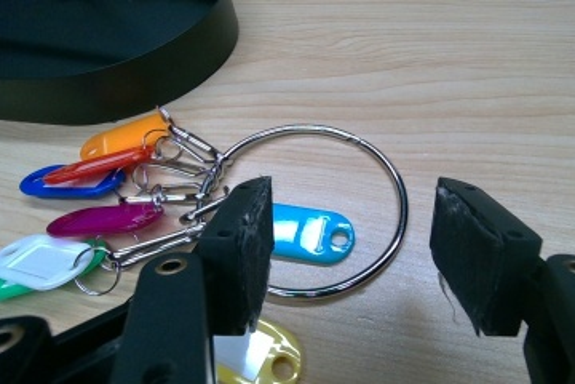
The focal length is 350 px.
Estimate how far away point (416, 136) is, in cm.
16.7
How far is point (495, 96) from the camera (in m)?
0.180
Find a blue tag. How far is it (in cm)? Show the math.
Pixel: (310, 234)
Endpoints: (308, 262), (316, 208)
Size in the image = √((316 - 308)² + (262 - 208)²) = 55 px
True size ≈ 2.2 cm
Distance from the camera = focal length · true size / size in the image = 350 · 2.2 / 55 = 14.0 cm
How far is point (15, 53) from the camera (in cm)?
23.5
